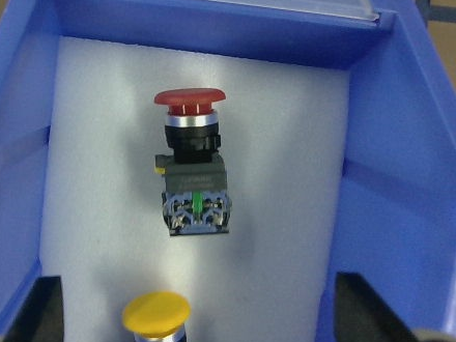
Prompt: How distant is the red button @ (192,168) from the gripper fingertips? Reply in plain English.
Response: Distance from the claw tips to the red button @ (192,168) is estimated at 9.9 centimetres.

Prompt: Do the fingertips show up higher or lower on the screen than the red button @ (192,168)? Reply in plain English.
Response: In the photo, the fingertips appear lower than the red button @ (192,168).

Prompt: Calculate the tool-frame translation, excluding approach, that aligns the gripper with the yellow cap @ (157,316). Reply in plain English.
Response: In the end effector's frame, pointing the fingers straight at the yellow cap @ (157,316) calls for a shift of 1.4 centimetres to the left and 6.4 centimetres down.

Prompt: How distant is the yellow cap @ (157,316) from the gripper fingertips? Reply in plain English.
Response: Distance from the claw tips to the yellow cap @ (157,316) is estimated at 11.9 centimetres.

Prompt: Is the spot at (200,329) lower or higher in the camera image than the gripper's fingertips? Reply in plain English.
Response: The spot at (200,329) is lower in the camera image.

